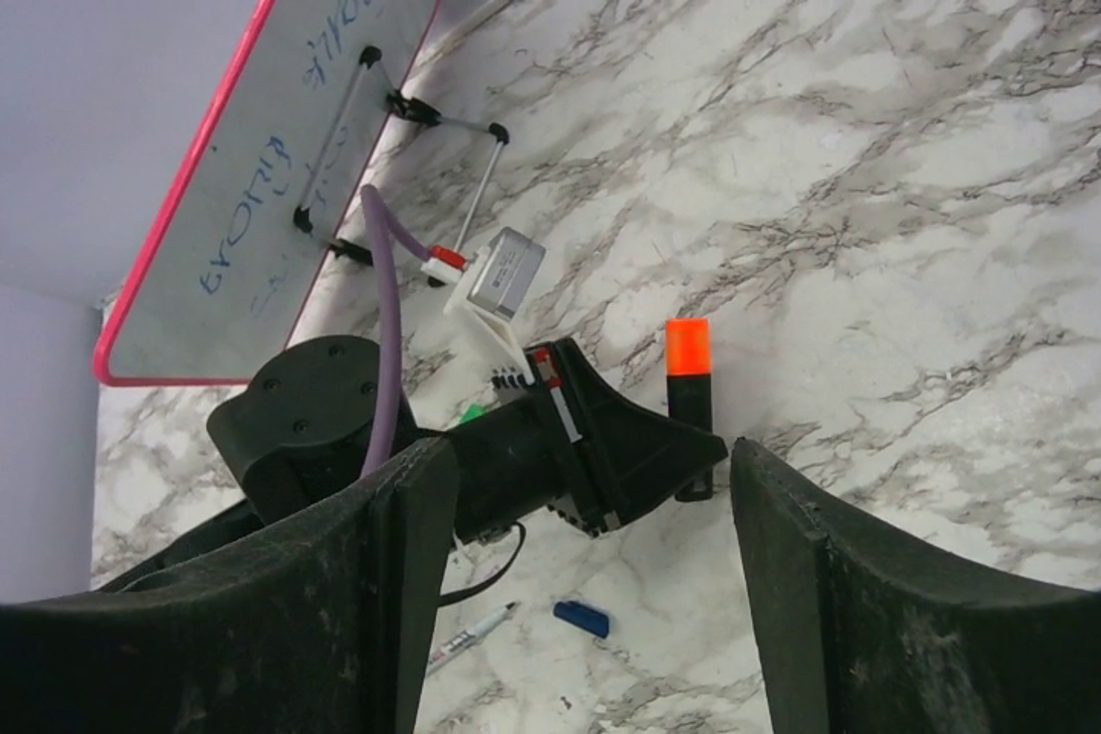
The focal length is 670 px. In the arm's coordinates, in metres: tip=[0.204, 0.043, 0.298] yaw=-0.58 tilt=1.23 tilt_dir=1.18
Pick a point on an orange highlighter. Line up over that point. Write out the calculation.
Orange highlighter: at (688, 366)
Where the gripper would land: (838, 533)
Error right in the picture ~ -0.058 m
Error up in the picture ~ 0.091 m
Picture right, in the arm's axes = (cos(yaw), sin(yaw)) = (cos(-0.58), sin(-0.58)) = (0.836, -0.548)
Picture up, in the arm's axes = (-sin(yaw), cos(yaw)) = (0.548, 0.836)
Move = error right * picture right + error up * picture up = -0.058 * (0.836, -0.548) + 0.091 * (0.548, 0.836) = (0.001, 0.108) m
Target = tip + move = (0.204, 0.043) + (0.001, 0.108) = (0.205, 0.151) m
Length of the move = sqrt(0.001**2 + 0.108**2) = 0.108 m
Lined up already (within 0.02 m)? 0.108 >= 0.02, so no
